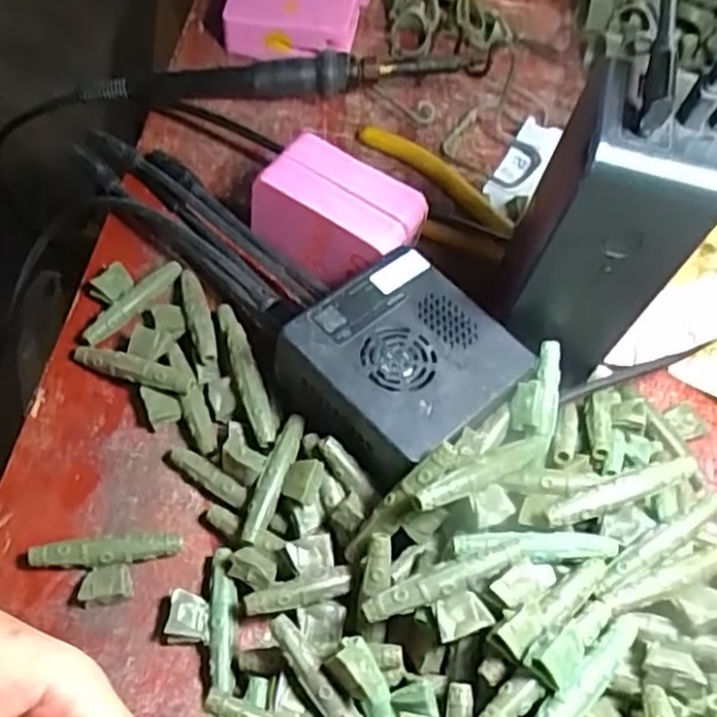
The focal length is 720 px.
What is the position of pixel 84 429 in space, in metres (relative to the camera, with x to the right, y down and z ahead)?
(-0.115, 0.030, 0.293)

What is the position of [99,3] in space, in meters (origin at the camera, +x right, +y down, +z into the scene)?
(-0.490, -0.661, 1.401)

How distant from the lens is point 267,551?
0.883 feet

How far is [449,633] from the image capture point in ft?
0.749

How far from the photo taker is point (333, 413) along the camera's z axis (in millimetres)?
280

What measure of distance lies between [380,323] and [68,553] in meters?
0.148

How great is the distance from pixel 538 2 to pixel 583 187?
33.1 cm

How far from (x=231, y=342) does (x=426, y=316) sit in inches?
3.24

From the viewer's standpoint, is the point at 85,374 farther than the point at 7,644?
Yes

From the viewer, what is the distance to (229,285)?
0.335 metres

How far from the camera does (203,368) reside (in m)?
0.307

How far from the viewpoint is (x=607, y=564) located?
0.808ft

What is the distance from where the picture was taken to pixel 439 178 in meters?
0.398

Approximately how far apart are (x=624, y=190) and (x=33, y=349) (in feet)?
2.857

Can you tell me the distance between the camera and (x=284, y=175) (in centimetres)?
32.0

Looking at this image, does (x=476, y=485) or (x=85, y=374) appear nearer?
(x=476, y=485)

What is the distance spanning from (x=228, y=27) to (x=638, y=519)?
1.076 feet

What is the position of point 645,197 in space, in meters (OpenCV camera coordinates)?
(0.088, -0.049, 0.239)

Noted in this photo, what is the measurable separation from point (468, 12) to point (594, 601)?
358mm

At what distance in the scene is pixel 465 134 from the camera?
0.423 meters

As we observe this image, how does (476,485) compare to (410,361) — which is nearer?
(476,485)

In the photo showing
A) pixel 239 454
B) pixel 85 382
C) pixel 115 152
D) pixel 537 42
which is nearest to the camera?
pixel 239 454

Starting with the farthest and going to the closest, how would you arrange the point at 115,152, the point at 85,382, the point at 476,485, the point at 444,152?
the point at 444,152 → the point at 115,152 → the point at 85,382 → the point at 476,485
